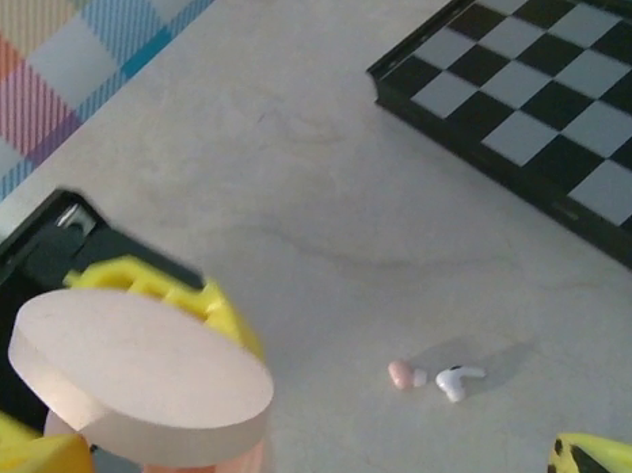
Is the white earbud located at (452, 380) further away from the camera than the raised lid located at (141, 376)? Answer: Yep
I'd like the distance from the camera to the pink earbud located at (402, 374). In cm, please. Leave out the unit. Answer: 36.9
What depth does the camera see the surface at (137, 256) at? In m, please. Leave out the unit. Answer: 0.151
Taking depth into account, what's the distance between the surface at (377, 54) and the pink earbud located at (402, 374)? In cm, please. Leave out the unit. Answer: 34.9
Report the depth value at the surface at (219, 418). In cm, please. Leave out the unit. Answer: 9.7
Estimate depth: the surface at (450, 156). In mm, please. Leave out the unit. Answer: 470
